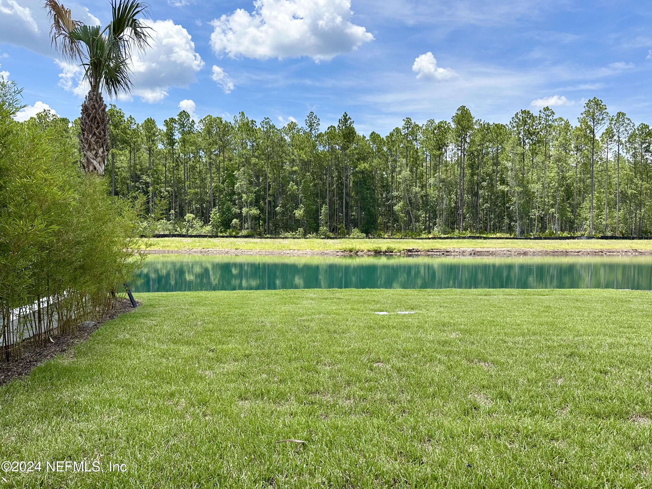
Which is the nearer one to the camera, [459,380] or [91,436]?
[91,436]

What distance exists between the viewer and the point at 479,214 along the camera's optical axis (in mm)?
55281

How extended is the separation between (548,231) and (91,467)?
60671 millimetres

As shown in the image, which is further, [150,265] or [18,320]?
[150,265]

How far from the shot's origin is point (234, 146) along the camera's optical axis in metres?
53.7

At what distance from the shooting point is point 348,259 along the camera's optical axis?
31.0 m

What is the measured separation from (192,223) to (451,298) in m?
43.4

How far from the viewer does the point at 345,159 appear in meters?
53.3

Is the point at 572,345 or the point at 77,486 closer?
the point at 77,486

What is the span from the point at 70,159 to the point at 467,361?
8.16 meters

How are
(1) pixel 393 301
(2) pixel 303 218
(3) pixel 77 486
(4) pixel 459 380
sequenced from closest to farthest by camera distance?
(3) pixel 77 486, (4) pixel 459 380, (1) pixel 393 301, (2) pixel 303 218

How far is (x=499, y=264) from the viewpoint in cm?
2745

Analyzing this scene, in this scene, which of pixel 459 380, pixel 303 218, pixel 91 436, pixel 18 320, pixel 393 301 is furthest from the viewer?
pixel 303 218

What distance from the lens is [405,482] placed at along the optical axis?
2.55 m

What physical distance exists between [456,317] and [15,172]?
7.89 meters

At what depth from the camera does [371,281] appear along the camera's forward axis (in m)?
18.9

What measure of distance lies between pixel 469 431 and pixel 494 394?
0.92 metres

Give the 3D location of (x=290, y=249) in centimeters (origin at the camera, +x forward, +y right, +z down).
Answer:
(3616, -357, 50)

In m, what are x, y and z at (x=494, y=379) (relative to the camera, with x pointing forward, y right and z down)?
(4.23, 2.00, 1.61)

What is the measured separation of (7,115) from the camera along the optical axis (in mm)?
4320

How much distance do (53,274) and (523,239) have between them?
45233 mm

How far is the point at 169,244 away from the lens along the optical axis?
119 ft

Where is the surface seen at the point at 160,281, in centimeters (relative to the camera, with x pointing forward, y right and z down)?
(1850, -858, 194)
